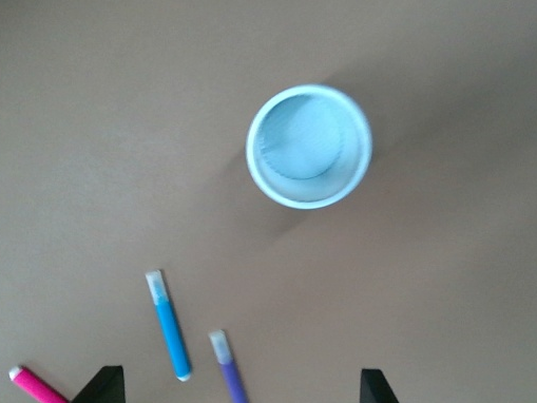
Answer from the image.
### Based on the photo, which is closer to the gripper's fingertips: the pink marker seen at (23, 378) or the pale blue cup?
pale blue cup

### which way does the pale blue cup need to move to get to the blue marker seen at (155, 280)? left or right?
left

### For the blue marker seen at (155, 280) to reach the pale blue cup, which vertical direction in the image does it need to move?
up

